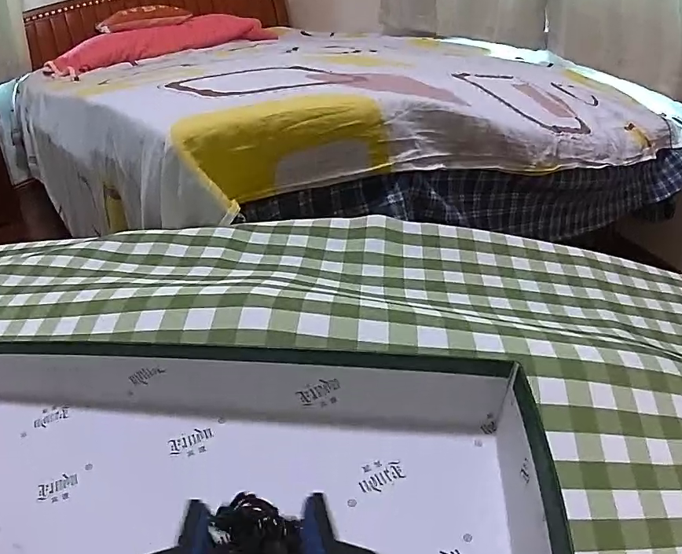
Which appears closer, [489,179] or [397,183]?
[397,183]

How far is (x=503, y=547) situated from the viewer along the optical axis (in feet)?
0.453

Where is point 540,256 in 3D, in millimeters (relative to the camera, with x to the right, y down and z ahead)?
(158, -23, 358)

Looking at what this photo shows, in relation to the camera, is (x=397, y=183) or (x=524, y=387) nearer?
(x=524, y=387)

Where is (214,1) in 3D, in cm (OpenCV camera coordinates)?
(-56.4, -149.6, 218.2)

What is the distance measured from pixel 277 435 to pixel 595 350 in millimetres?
167

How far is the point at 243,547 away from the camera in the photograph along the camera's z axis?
5.03 inches

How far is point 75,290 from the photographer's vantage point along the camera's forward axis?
26.9 centimetres

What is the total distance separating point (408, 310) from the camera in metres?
0.243

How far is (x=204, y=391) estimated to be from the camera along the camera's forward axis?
0.180 metres

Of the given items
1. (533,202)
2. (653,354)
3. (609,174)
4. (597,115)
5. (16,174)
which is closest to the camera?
(653,354)

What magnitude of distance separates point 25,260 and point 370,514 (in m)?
0.319

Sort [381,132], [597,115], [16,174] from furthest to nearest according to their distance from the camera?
[16,174]
[597,115]
[381,132]

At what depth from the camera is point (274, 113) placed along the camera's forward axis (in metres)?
0.412

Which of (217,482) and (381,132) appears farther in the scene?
(381,132)

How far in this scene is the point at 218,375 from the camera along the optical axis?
0.176m

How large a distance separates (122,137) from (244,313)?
33.6cm

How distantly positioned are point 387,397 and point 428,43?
62.42 inches

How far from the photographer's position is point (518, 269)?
34.1 centimetres

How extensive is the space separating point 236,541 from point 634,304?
1.070 feet

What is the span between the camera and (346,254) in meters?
0.341

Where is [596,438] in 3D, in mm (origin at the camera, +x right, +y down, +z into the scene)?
(115, 61, 182)

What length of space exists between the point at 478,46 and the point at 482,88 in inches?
38.63
